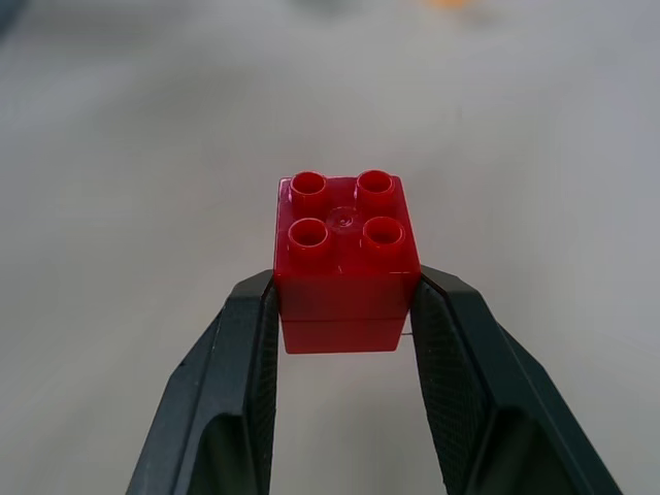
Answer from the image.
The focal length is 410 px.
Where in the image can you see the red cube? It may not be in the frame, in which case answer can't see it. (x=345, y=259)
